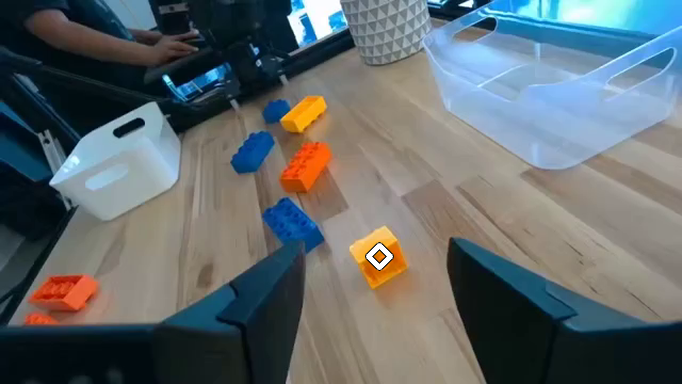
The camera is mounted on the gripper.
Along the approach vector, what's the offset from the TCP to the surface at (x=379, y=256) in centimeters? 11.6
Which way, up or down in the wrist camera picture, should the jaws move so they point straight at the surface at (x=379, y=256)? down
